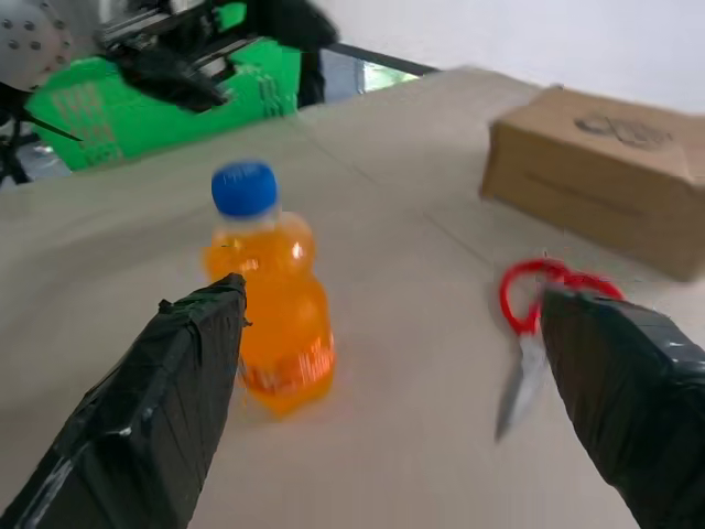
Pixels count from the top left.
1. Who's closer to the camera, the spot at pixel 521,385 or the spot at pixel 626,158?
spot at pixel 521,385
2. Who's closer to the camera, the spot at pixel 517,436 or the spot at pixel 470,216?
spot at pixel 517,436
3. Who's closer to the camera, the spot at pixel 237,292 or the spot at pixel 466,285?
spot at pixel 237,292
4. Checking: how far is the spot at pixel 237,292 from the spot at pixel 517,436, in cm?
21.4
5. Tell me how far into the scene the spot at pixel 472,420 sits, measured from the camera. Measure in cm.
25.6
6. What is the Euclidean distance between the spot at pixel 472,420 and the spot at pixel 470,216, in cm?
22.5
